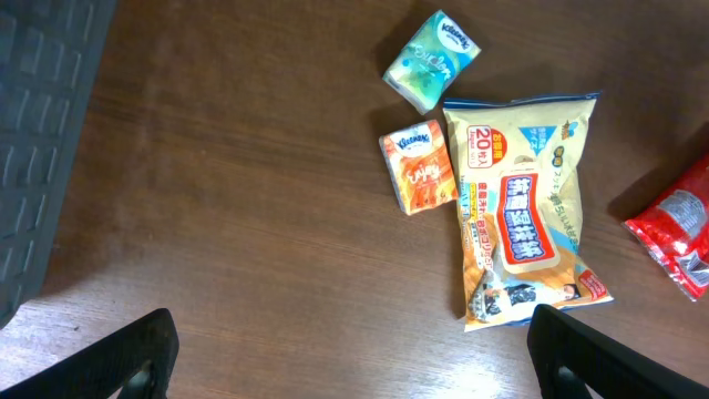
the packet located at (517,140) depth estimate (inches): 12.6
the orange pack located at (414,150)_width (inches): 2.1
